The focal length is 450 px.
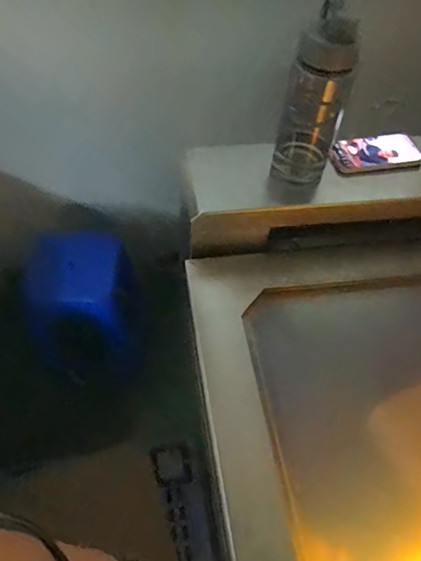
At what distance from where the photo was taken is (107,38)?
1584 millimetres

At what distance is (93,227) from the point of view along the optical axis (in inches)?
71.93

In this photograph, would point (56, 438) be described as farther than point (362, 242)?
Yes

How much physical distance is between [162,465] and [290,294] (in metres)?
0.830

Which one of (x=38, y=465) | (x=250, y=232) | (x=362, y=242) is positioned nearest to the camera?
(x=250, y=232)

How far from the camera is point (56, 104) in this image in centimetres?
162.9

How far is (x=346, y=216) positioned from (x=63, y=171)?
1303 mm

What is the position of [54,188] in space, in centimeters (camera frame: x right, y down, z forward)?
(-61.3, -36.0, 178.3)

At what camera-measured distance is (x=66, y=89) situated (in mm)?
1625

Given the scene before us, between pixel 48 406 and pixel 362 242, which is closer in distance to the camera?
pixel 362 242

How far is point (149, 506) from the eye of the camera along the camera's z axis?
1.379 m

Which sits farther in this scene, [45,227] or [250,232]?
[45,227]

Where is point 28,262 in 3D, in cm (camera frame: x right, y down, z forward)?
(-70.2, -6.7, 175.0)

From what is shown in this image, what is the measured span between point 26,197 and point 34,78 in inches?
15.88

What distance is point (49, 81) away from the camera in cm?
158.7

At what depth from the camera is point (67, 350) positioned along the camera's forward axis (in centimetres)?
171.1

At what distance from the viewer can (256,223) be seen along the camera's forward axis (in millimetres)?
743

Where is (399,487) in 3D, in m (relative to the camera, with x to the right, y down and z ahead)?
(0.327, 0.360, 0.770)

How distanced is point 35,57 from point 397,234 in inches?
51.91

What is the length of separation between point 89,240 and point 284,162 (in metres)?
1.227

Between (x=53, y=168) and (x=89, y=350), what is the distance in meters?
0.709

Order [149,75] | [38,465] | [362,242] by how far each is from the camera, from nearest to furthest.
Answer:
[362,242], [38,465], [149,75]

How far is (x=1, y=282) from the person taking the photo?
1743mm
